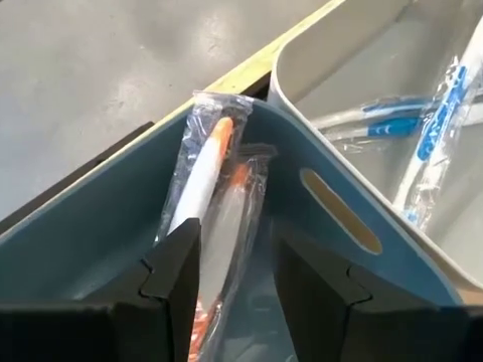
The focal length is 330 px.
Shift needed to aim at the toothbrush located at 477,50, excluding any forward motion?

15.6cm to the right and 6.5cm up should do it.

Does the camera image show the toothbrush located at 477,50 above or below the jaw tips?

The toothbrush located at 477,50 appears above the jaw tips in the camera image.

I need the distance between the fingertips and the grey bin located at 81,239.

It's 8.4cm.

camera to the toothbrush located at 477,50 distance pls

About 19.9cm from the camera.

